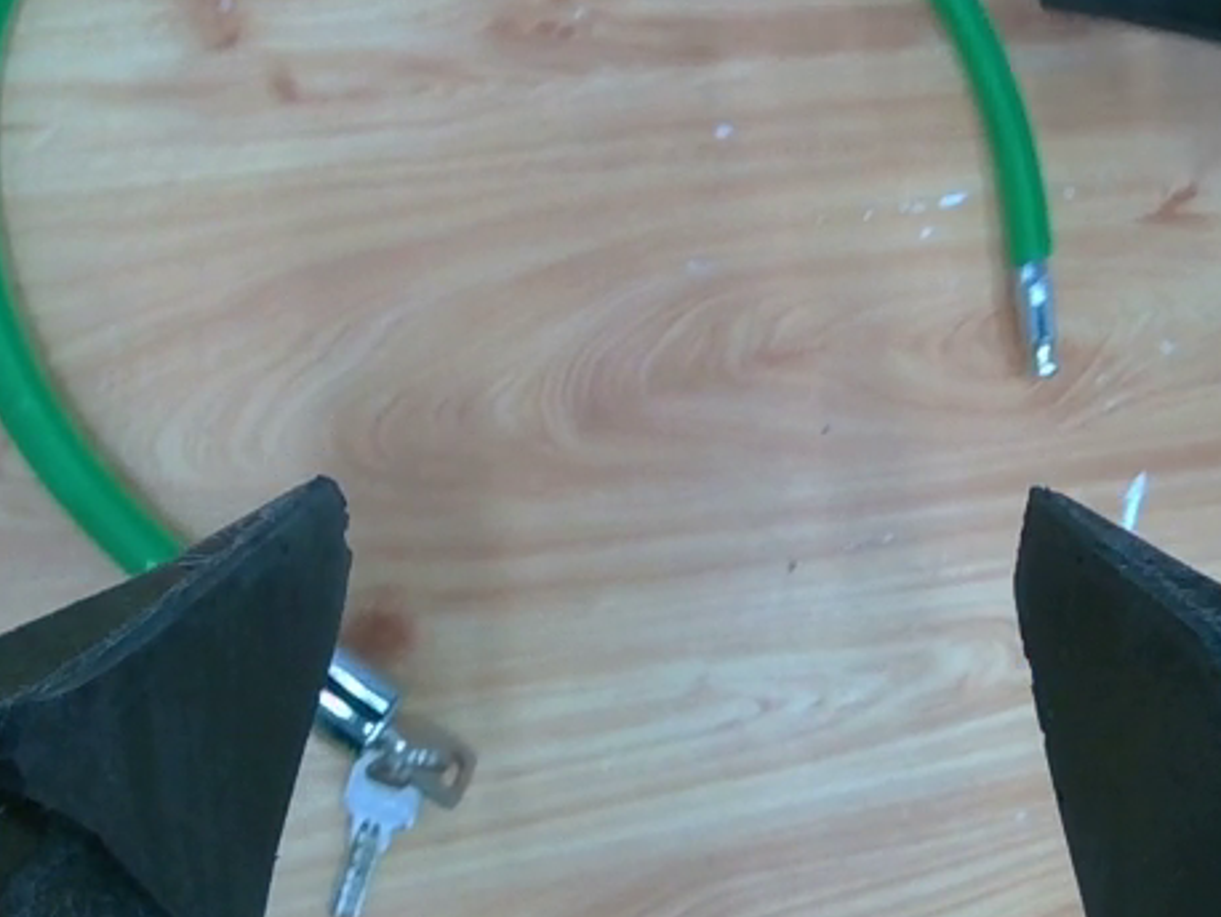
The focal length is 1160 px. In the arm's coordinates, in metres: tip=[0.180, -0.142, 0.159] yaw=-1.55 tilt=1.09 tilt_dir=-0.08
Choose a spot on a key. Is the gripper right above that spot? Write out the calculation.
Key: pixel (382, 803)
Where the gripper would land: (556, 556)
Gap right in the picture: about -0.039 m
Gap up in the picture: about -0.059 m
Picture right, in the arm's axes = (cos(yaw), sin(yaw)) = (cos(-1.55), sin(-1.55)) = (0.021, -1.000)
Picture up, in the arm's axes = (-sin(yaw), cos(yaw)) = (1.000, 0.021)
Move = gap right * picture right + gap up * picture up = -0.039 * (0.021, -1.000) + (-0.059) * (1.000, 0.021) = (-0.060, 0.038) m
Goal = tip + move = (0.180, -0.142) + (-0.060, 0.038) = (0.120, -0.104) m
Distance to move = sqrt((-0.060)^2 + 0.038^2) = 0.071 m
Lined up (within 0.02 m)? 0.071 >= 0.02, so no
